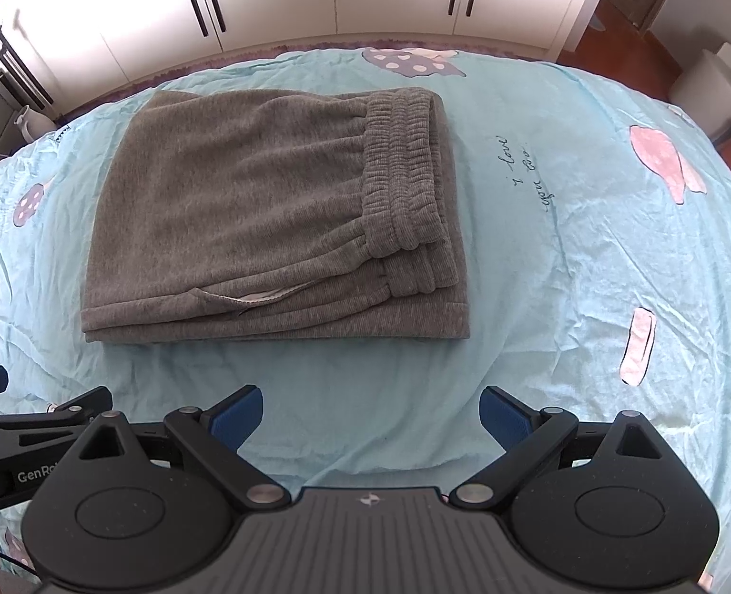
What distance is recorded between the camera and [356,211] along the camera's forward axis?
9.54 inches

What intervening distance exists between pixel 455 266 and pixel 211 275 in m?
0.177

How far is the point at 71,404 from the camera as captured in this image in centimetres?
12.7

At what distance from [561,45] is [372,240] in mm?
1446

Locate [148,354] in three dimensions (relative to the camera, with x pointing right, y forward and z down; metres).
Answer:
(-0.205, 0.290, 0.054)

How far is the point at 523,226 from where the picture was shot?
0.302 metres

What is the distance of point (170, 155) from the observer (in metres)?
0.285

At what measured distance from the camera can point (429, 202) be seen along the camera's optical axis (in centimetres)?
21.9

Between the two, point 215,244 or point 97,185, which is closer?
point 215,244

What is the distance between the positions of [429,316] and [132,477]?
22.5 cm

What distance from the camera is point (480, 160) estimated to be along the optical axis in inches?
12.56

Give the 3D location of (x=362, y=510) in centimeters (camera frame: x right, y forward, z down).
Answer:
(-0.1, 5.2, 3.6)

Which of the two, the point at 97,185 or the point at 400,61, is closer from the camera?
the point at 97,185

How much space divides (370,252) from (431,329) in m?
0.072

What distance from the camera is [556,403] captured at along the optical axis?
26.6cm

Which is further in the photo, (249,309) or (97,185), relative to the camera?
(97,185)

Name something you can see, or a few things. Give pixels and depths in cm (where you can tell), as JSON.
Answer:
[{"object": "light-blue bed sheet", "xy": [579, 269], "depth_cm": 29.3}, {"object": "white bin", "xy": [708, 83]}]

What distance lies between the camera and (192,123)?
0.284m
